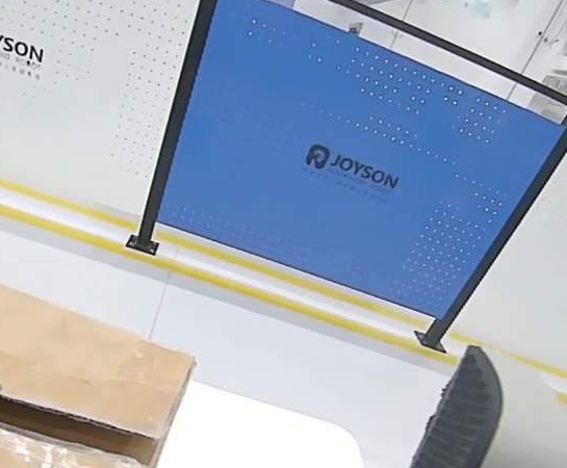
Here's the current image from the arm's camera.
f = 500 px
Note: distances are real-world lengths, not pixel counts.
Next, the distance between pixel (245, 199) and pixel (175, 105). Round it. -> 46 centimetres.
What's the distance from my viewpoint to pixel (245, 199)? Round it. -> 217 centimetres.
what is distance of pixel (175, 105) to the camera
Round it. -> 201 centimetres.
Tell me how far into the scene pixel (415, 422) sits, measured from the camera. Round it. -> 173 centimetres.
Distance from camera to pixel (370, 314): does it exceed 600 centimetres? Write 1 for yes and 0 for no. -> 0
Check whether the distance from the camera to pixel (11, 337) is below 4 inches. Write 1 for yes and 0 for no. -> 0
